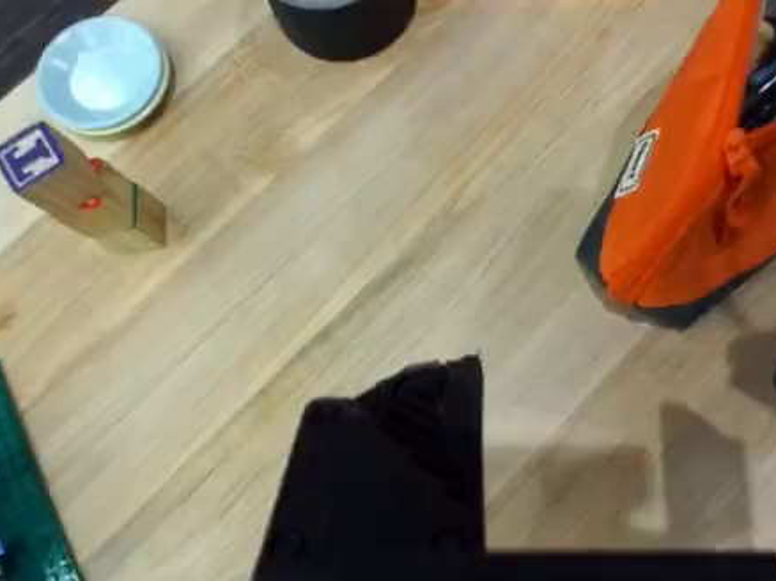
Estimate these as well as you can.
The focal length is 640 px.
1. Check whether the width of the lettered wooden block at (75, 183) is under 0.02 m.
no
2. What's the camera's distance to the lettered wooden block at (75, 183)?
~12.6 in
